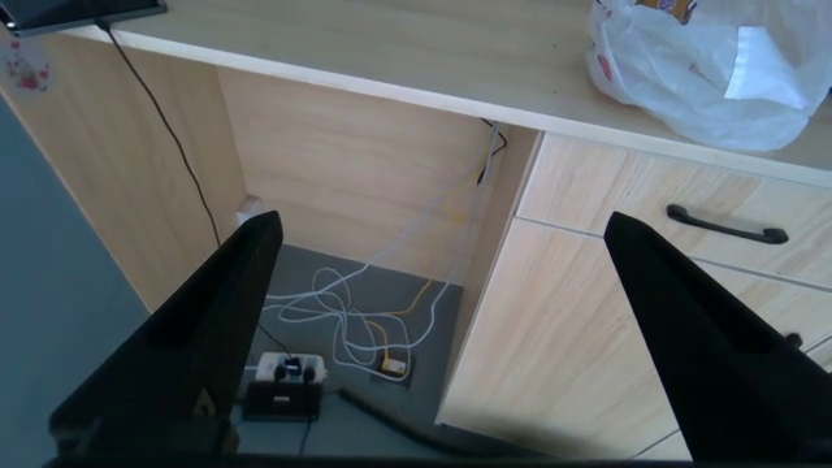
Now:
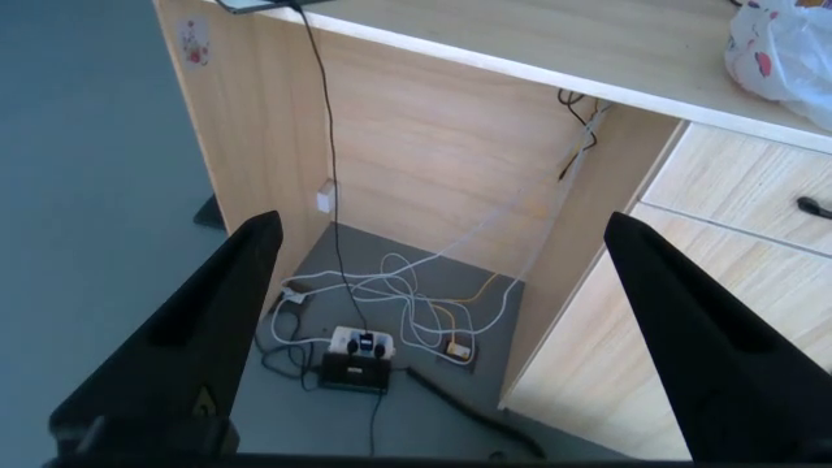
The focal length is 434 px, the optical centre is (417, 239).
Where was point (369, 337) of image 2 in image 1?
[295, 362]
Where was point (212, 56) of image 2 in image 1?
[56, 80]
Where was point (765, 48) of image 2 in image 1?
[603, 51]
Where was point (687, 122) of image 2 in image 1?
[542, 132]
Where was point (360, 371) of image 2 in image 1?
[287, 399]
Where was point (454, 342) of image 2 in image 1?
[388, 358]
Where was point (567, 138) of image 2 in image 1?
[478, 141]
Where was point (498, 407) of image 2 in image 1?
[435, 423]
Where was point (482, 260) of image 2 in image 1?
[417, 268]
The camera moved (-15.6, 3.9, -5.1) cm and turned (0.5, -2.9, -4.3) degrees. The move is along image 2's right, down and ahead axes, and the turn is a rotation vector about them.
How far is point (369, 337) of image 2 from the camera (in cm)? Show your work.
Match in image 1: (295, 362)
Lens distortion: small
Corrected for the turn = (295, 362) rotated by (-0.5, 2.9, 4.3) degrees = (309, 356)
Disparity in x = 309 - 369 = -60 px
Pixels from centre = 309 - 417 = -108 px
Depth = (focal length * move right - pixels from centre * move ahead) / disparity = (434 * (-15.6) - (-108) * (-5.1)) / (-60) = (-6770.4 - 550.8) / (-60) = -7321.2 / (-60) = 122.0 cm
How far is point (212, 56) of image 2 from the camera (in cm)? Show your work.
Match in image 1: (56, 80)
Lens distortion: small
Corrected for the turn = (56, 80) rotated by (-0.5, 2.9, 4.3) degrees = (105, 66)
Disparity in x = 105 - 212 = -107 px
Pixels from centre = 105 - 417 = -312 px
Depth = (focal length * move right - pixels from centre * move ahead) / disparity = (434 * (-15.6) - (-312) * (-5.1)) / (-107) = (-6770.4 - 1591.2) / (-107) = -8361.6 / (-107) = 78.1 cm
